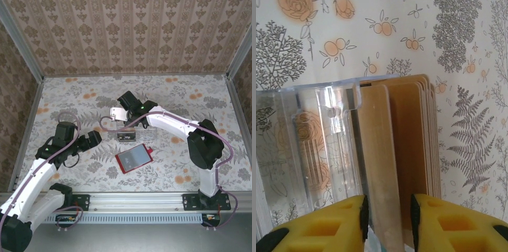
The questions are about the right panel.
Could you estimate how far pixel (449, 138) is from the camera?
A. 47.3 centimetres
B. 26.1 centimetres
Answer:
B
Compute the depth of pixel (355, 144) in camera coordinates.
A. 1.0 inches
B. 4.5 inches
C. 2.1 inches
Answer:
B
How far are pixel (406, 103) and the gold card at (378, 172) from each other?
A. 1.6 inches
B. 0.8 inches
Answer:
A
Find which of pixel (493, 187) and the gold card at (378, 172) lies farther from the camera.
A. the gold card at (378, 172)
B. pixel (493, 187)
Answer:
B
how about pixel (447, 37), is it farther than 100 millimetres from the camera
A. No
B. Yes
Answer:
B
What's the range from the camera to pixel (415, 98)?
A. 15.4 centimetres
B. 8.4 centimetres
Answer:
B
